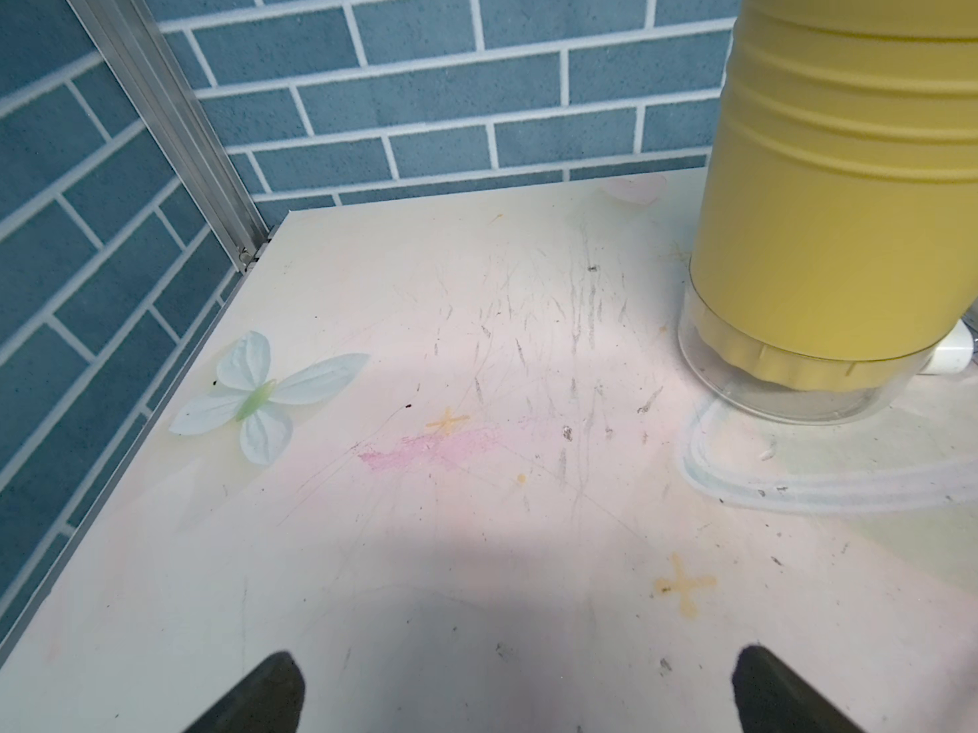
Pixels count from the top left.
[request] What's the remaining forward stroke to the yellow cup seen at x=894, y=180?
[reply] approximately 7.5 centimeters
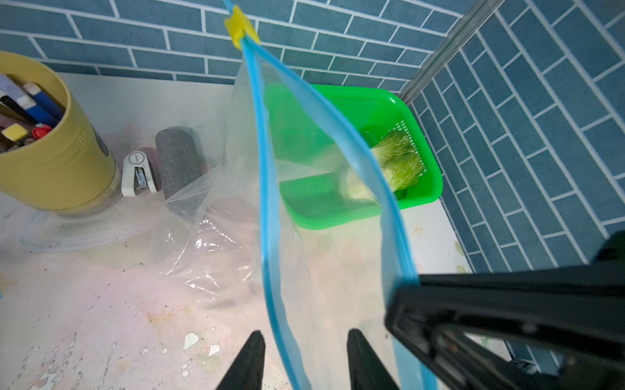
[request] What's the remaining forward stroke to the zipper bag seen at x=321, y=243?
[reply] approximately 29.1 centimeters
